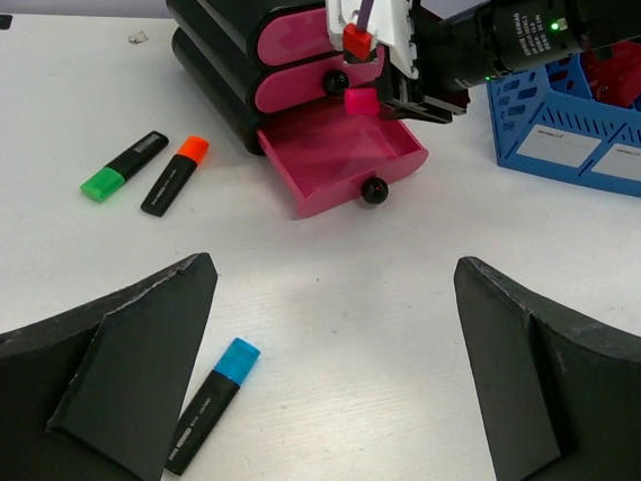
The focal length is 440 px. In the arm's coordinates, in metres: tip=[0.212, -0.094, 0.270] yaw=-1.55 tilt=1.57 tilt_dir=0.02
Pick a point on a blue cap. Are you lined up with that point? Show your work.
Blue cap: pixel (240, 356)
Where the gripper would land if lowered vertically: (273, 439)
Error right in the image ≈ -0.035 m
Error up in the image ≈ 0.058 m
Image right, in the arm's axes = (cos(yaw), sin(yaw)) = (cos(-1.55), sin(-1.55)) = (0.021, -1.000)
Image up, in the arm's axes = (-sin(yaw), cos(yaw)) = (1.000, 0.021)
Move = error right × image right + error up × image up = -0.035 × (0.021, -1.000) + 0.058 × (1.000, 0.021) = (0.057, 0.036) m
Goal = tip + move = (0.212, -0.094) + (0.057, 0.036) = (0.269, -0.058) m
Length of the move = √(0.057² + 0.036²) = 0.067 m
Lined up (within 0.02 m)? 0.067 ≥ 0.02, so no
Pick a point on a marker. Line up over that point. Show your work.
Marker: pixel (228, 376)
Where the gripper would land if lowered vertically: (273, 439)
Error right in the image ≈ -0.041 m
Error up in the image ≈ 0.041 m
Image right, in the arm's axes = (cos(yaw), sin(yaw)) = (cos(-1.55), sin(-1.55)) = (0.021, -1.000)
Image up, in the arm's axes = (-sin(yaw), cos(yaw)) = (1.000, 0.021)
Move = error right × image right + error up × image up = -0.041 × (0.021, -1.000) + 0.041 × (1.000, 0.021) = (0.040, 0.042) m
Goal = tip + move = (0.212, -0.094) + (0.040, 0.042) = (0.252, -0.052) m
Length of the move = √(0.040² + 0.042²) = 0.058 m
Lined up already (within 0.02 m)? 0.058 ≥ 0.02, so no
